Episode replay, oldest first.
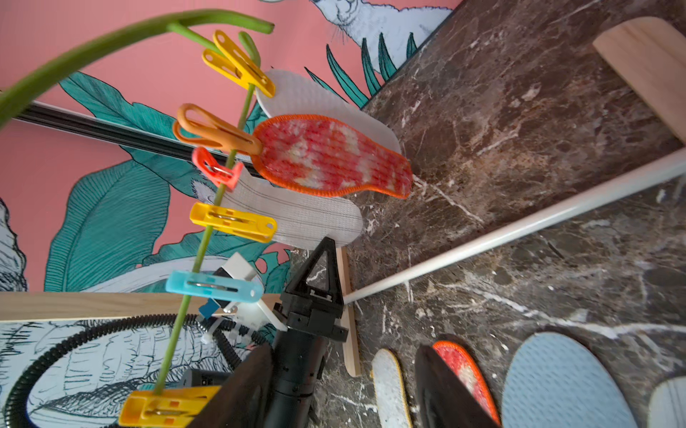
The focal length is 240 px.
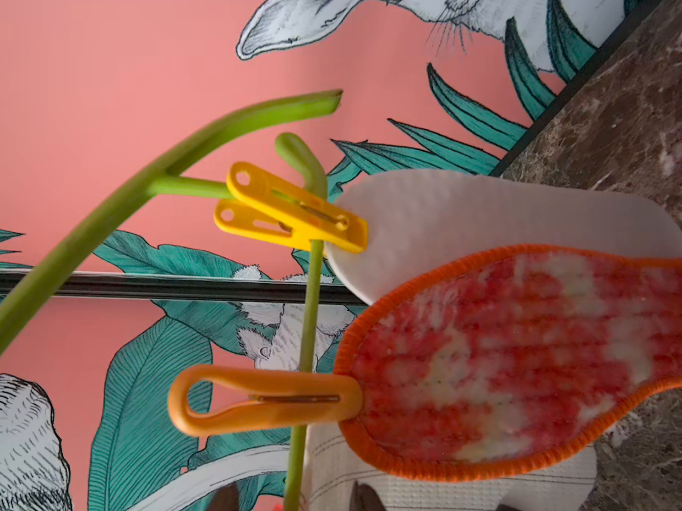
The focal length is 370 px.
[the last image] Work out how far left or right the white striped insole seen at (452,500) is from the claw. 0.083 meters to the right to line up with the white striped insole seen at (452,500).
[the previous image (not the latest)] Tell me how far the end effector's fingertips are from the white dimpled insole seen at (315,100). About 0.220 meters straight-line.
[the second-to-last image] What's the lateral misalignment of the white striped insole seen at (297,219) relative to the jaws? Just about 0.051 meters to the left.
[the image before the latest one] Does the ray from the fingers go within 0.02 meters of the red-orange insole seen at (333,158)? no
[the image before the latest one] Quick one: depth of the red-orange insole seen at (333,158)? Its depth is about 0.243 meters.
